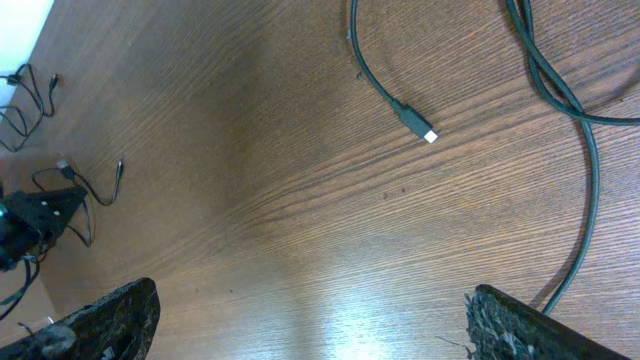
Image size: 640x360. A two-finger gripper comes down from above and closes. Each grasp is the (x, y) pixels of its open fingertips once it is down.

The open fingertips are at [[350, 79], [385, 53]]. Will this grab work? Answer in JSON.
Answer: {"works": true}

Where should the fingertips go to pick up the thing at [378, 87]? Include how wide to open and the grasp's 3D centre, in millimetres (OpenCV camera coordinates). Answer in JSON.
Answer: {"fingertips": [[354, 79], [382, 57]], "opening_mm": 27, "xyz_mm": [38, -84, 245]}

